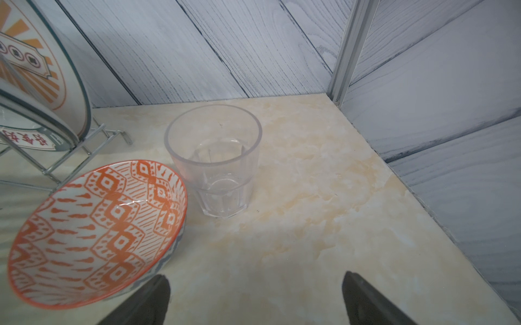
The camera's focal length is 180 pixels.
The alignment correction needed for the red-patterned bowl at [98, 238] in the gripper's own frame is 0.148 m to the left and 0.039 m down.
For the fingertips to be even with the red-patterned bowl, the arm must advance 0.060 m.
